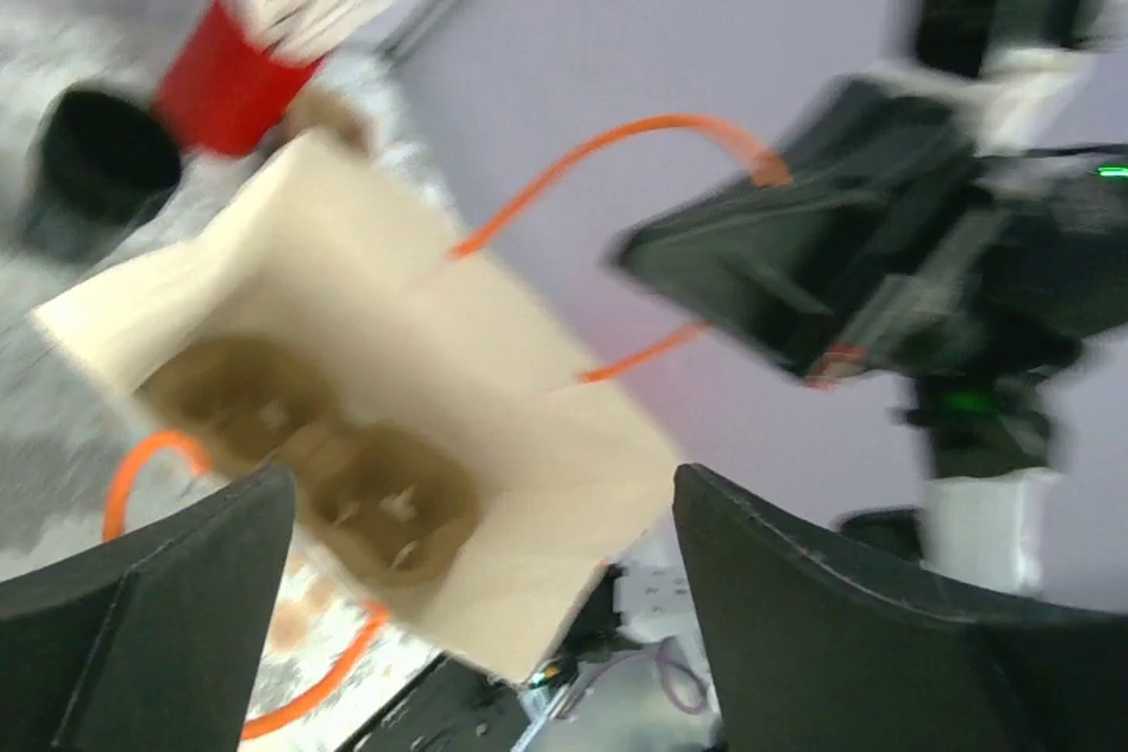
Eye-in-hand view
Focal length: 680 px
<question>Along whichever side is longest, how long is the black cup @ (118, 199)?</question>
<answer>~5.3 inches.</answer>
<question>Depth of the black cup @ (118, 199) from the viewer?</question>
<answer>~18.2 inches.</answer>
